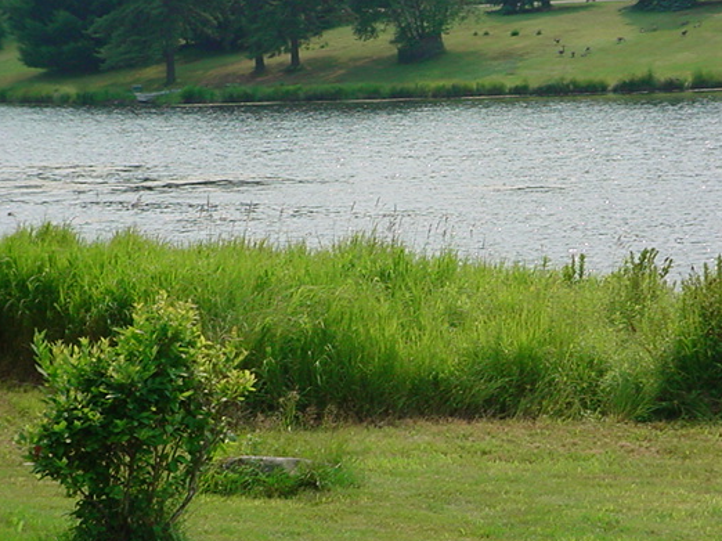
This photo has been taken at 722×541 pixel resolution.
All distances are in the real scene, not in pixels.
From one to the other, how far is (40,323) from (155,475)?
1344 cm

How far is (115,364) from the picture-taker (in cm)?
1192

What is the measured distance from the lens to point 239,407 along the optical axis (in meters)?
22.8

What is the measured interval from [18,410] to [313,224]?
3643 centimetres

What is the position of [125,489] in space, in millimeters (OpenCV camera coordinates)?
(-1330, 1232, 12418)

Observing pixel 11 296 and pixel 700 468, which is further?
pixel 11 296

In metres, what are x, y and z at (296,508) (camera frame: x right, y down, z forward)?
(-0.45, 1.66, 15.36)

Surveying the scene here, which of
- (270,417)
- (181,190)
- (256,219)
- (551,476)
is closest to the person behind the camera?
(551,476)

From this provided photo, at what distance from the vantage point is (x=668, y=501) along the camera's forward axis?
1586 cm

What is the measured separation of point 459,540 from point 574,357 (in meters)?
10.6

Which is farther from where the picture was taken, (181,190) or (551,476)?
(181,190)

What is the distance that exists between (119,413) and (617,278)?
1847cm

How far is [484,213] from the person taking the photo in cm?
6118

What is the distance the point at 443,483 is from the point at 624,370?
697 centimetres

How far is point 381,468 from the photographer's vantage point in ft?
59.8

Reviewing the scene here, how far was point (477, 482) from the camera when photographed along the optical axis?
17.0 metres

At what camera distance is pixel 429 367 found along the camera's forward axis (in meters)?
23.6

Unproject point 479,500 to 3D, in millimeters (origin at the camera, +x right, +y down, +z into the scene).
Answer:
(850, 1650, 15838)

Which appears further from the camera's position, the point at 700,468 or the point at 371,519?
the point at 700,468

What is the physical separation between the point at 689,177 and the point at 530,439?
5222 centimetres

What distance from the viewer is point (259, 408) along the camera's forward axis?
2304 centimetres

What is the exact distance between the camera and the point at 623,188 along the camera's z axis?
69112 mm

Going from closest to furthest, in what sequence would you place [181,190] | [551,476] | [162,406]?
[162,406] → [551,476] → [181,190]
